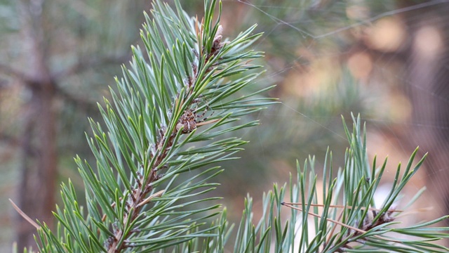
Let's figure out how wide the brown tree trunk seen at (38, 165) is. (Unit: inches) 4.1 in
